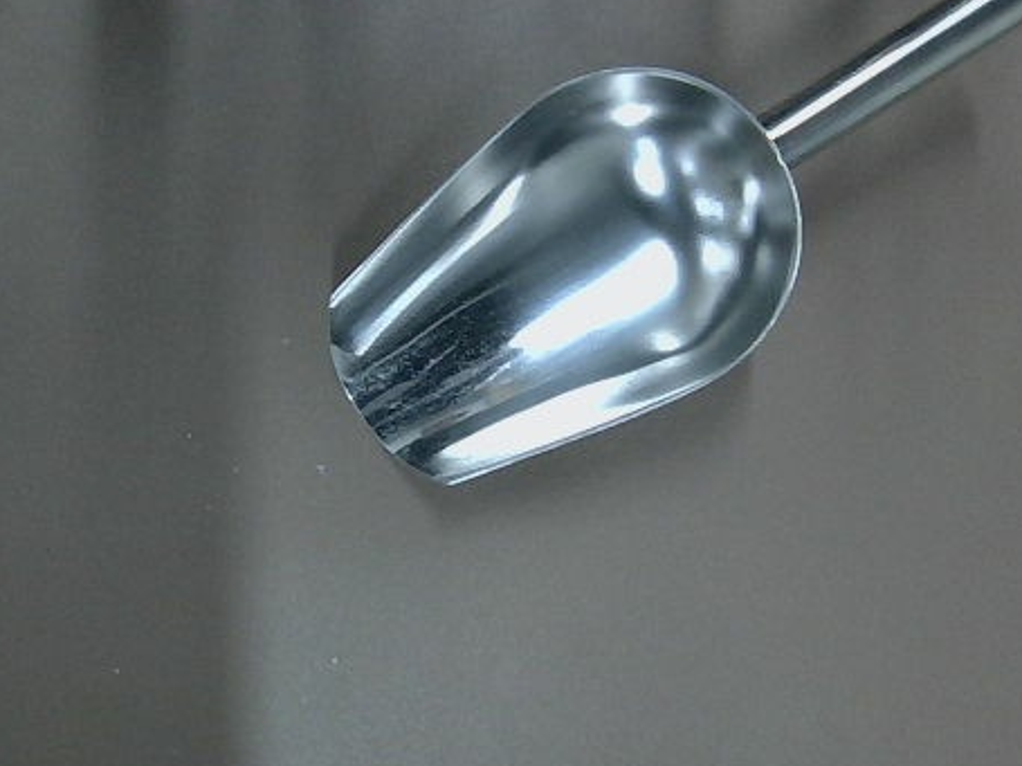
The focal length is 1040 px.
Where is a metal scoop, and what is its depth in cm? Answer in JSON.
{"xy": [609, 252], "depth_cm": 31.3}
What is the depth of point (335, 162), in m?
0.33
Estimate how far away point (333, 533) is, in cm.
33.6
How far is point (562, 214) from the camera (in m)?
0.31
